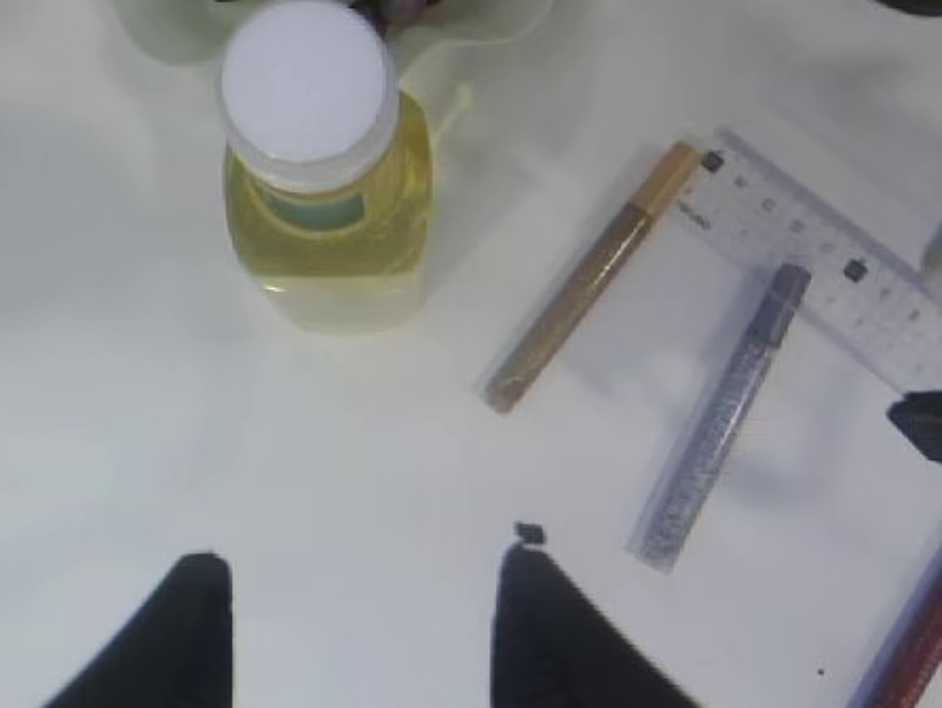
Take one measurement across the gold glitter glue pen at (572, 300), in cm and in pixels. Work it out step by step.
Real span ≈ 13.3 cm
Endpoints: (491, 407), (692, 146)
Apparent span = √((692 - 491)² + (407 - 146)²) = 329 px
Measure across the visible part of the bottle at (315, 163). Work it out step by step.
Real span ≈ 5.8 cm
Endpoints: (226, 168), (430, 158)
Apparent span = √((430 - 226)² + (168 - 158)²) = 204 px
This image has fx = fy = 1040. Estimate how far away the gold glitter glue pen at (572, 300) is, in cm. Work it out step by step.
Distance from the camera = focal length × real span / apparent span = 1040 × 13.3 / 329 = 42.0 cm
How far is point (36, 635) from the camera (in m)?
0.42
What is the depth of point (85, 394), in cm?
42.7
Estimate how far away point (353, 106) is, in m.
0.23
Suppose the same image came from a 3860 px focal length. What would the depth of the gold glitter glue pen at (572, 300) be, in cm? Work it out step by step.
Distance from the camera = focal length × real span / apparent span = 3860 × 13.3 / 329 = 156.0 cm
